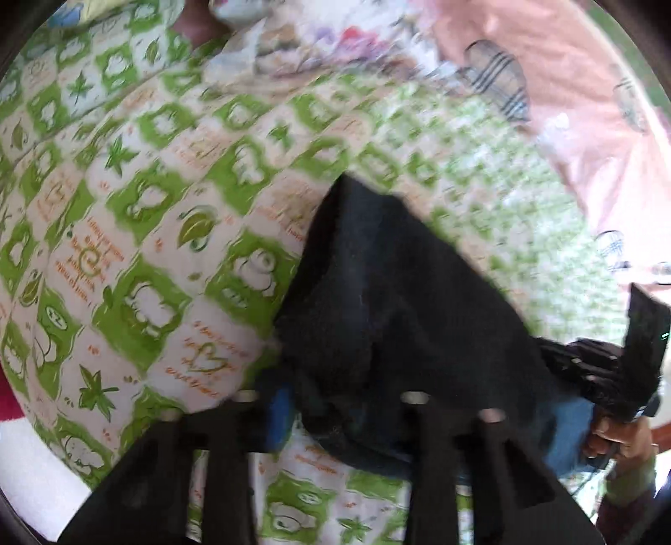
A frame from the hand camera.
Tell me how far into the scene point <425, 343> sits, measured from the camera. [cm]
14.7
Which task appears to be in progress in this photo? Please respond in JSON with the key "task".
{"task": "handling or folding a dark cloth item"}
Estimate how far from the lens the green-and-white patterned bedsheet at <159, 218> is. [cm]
11.7
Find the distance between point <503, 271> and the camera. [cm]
24.1
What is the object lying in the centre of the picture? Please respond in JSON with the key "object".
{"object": "dark piece of fabric, possibly a garment"}
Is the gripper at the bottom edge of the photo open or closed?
It appears open.
